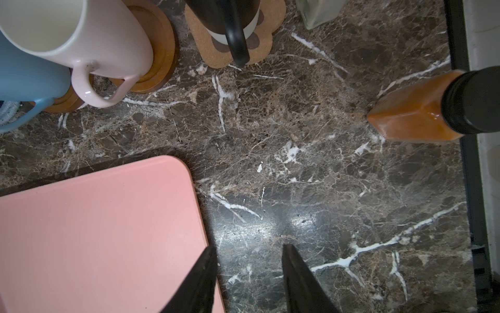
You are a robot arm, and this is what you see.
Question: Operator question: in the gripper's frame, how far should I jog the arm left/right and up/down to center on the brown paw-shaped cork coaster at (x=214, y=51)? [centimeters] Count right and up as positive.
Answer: -4.3, 9.8

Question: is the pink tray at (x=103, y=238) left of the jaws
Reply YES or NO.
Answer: YES

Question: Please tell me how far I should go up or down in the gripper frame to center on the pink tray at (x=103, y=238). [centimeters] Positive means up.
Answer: -14.0

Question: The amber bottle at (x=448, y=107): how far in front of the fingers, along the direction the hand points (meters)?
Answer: 0.067

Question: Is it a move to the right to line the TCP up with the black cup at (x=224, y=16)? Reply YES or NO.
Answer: NO

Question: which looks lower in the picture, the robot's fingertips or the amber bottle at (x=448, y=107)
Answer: the robot's fingertips

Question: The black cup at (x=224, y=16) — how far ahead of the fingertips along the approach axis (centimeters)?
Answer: 10.6

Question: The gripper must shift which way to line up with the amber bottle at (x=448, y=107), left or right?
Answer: right

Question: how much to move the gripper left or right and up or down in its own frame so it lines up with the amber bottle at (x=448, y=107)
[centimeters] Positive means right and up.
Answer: 14.8, 5.9

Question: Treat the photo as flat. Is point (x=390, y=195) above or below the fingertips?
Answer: above

